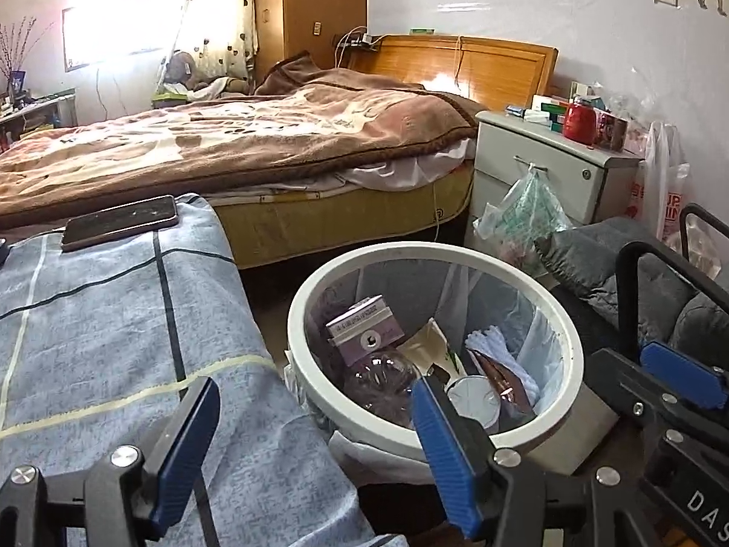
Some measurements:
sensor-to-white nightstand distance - 27.1 in
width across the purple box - 2.0 in
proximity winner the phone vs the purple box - the purple box
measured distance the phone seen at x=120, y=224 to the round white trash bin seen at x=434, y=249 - 14.6 in
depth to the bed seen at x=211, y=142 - 39.2 in
